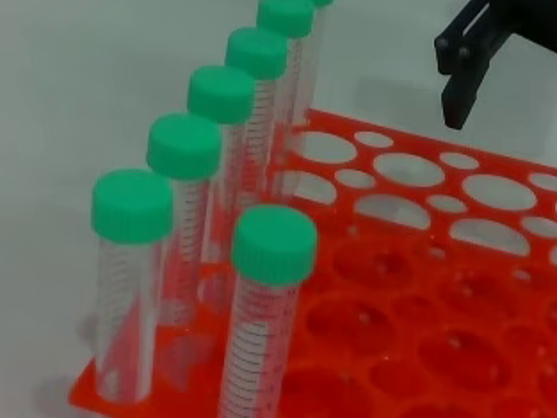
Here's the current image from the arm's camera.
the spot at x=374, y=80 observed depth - 0.628 m
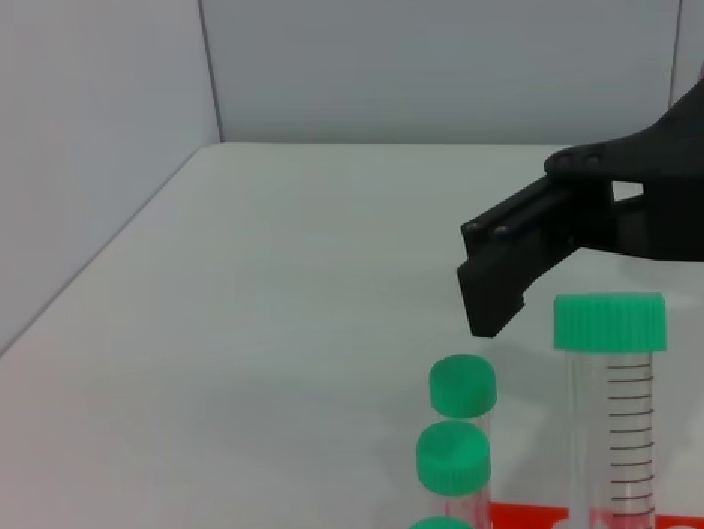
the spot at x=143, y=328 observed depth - 0.544 m
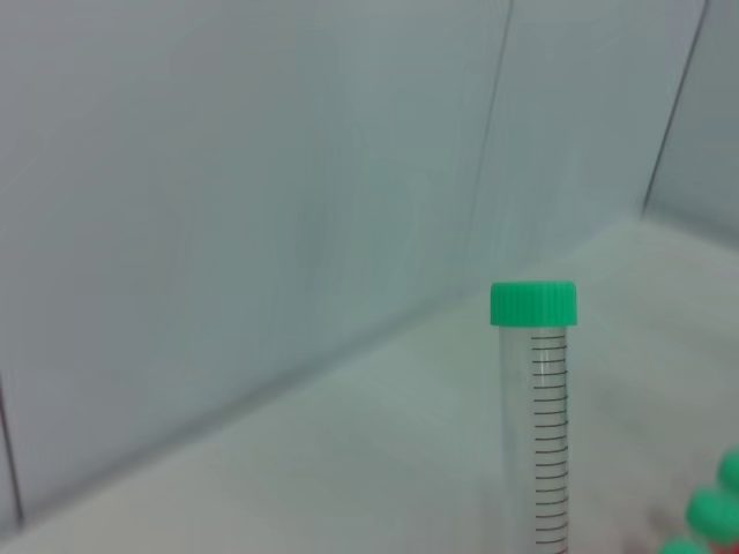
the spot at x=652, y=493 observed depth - 0.452 m
